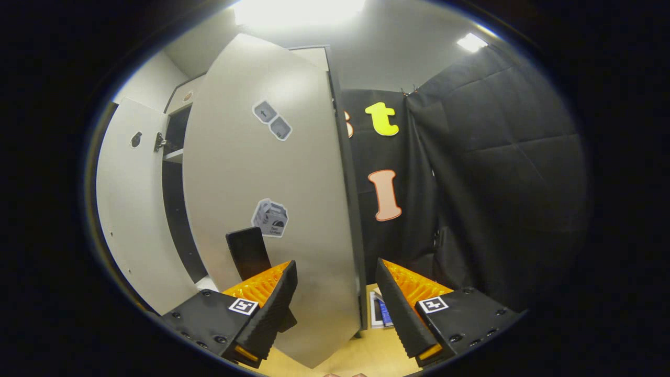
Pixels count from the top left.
Q1. Which one is closer up, the spot at (x=230, y=299) or the spot at (x=441, y=87)?
A) the spot at (x=441, y=87) B) the spot at (x=230, y=299)
A1. B

Q2. How much distance separates the camera from the spot at (x=366, y=245)?
A) 33.1 inches B) 16.4 inches
A2. A

Q3. what is distance of the spot at (x=327, y=230) to the camera
A) 3.3 inches B) 6.1 inches C) 11.2 inches D) 20.6 inches
A3. C

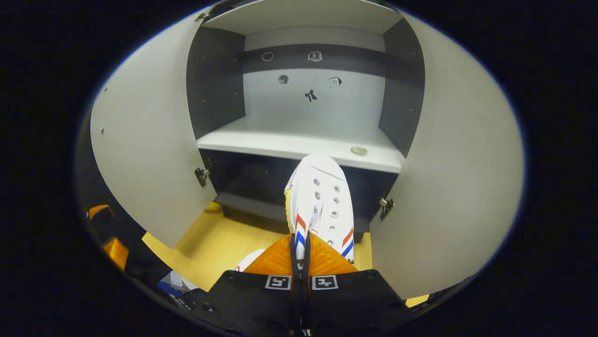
Q4. Which one is closer up, the spot at (x=231, y=161) or the spot at (x=378, y=201)?
A) the spot at (x=231, y=161) B) the spot at (x=378, y=201)
A4. B

Q5. How much distance separates the camera from the spot at (x=334, y=91)?
A) 35.6 inches B) 23.8 inches C) 15.9 inches
A5. C

Q6. what is distance of the spot at (x=246, y=224) to the camera
A) 25.7 inches B) 17.6 inches
A6. B

